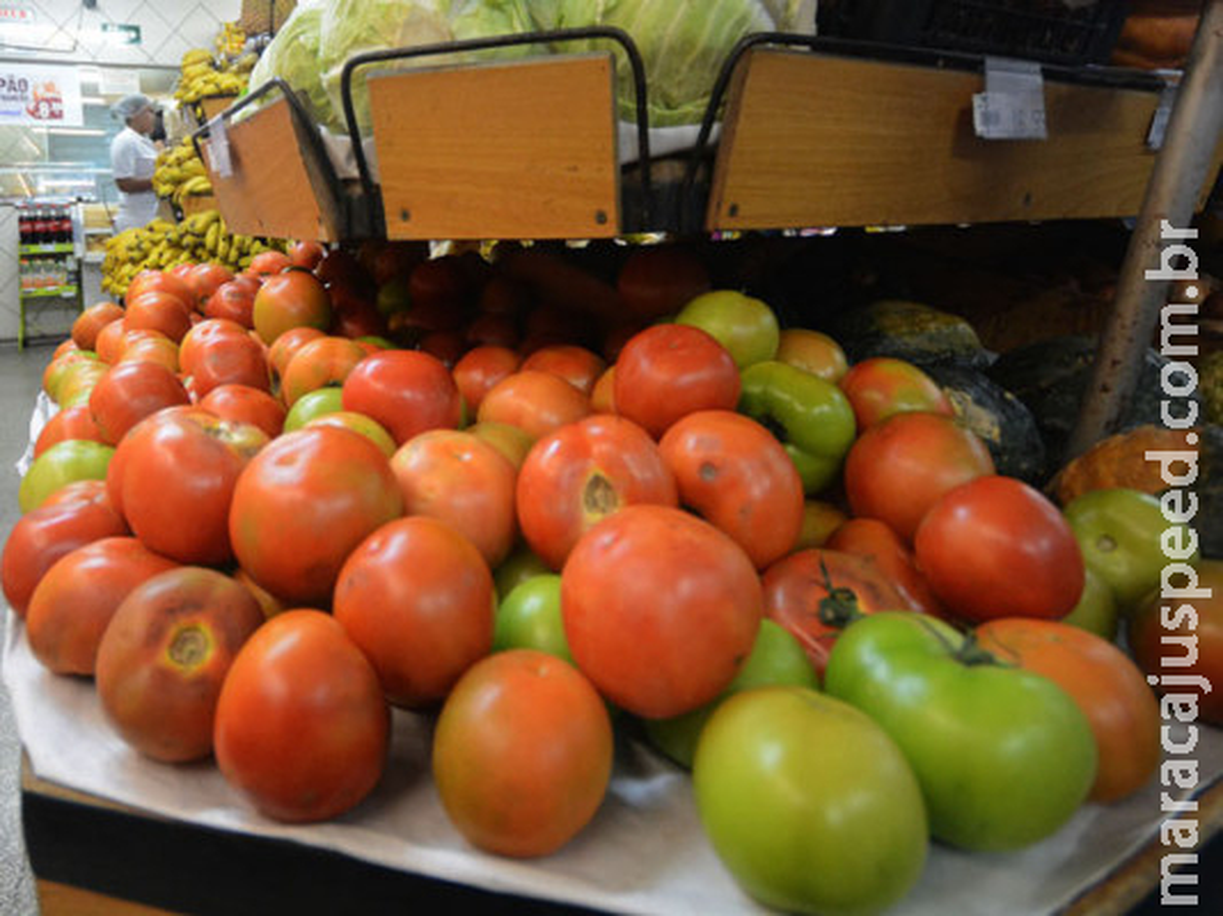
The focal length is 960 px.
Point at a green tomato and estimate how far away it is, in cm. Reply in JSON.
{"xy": [967, 729], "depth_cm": 30.4}
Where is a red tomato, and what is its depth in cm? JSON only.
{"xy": [660, 610], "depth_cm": 31.8}
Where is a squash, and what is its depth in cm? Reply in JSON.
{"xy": [1068, 383], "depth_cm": 62.8}
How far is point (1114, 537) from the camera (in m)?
0.446
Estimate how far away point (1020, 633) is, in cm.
35.9
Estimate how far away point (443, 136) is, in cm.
42.7
